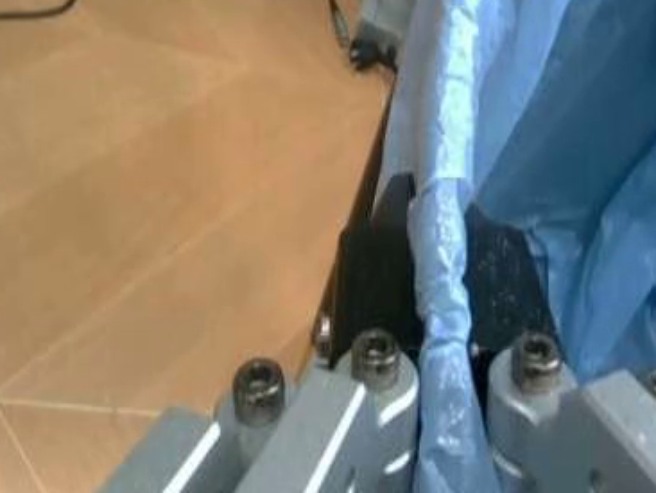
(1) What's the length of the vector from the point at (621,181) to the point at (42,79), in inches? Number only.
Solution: 27.3
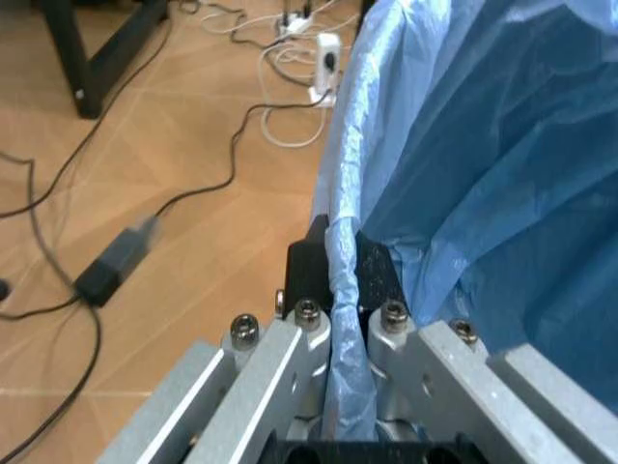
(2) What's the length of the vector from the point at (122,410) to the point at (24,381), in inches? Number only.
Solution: 6.3
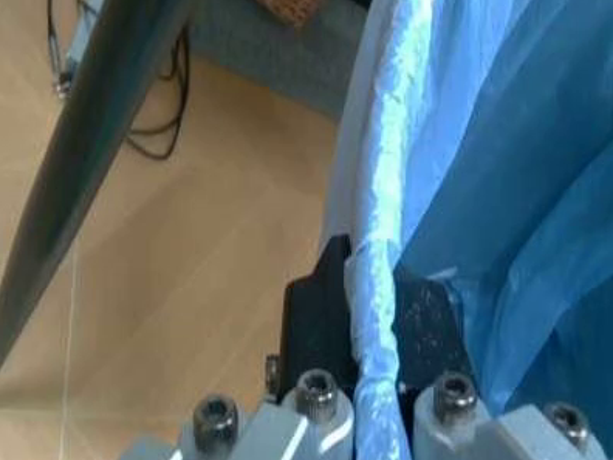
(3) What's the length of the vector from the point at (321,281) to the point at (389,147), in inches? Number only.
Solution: 1.1
